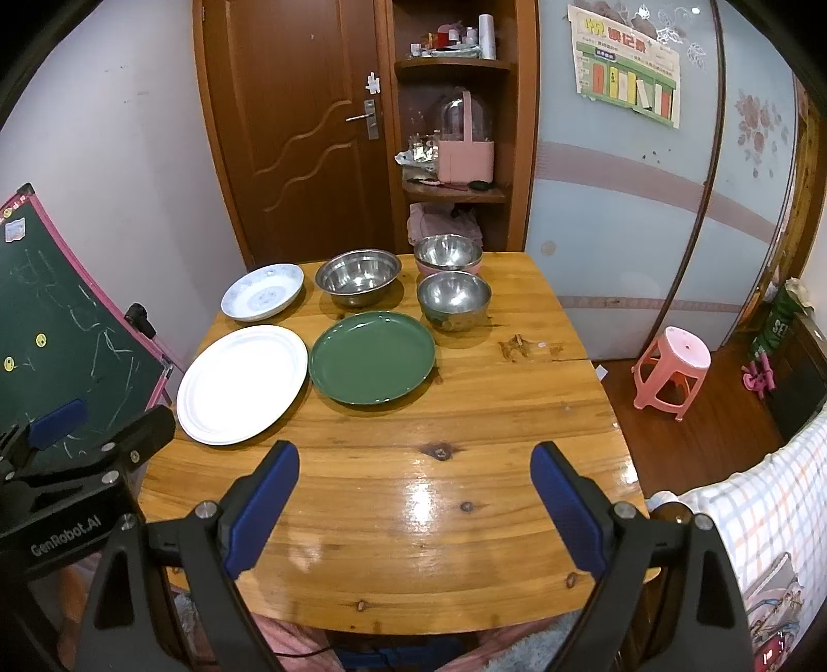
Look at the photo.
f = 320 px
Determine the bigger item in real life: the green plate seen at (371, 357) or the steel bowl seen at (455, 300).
green plate
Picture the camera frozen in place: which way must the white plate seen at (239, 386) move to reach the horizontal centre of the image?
right
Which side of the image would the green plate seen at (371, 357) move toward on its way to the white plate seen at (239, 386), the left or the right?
left
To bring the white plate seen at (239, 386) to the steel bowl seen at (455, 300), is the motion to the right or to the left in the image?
right
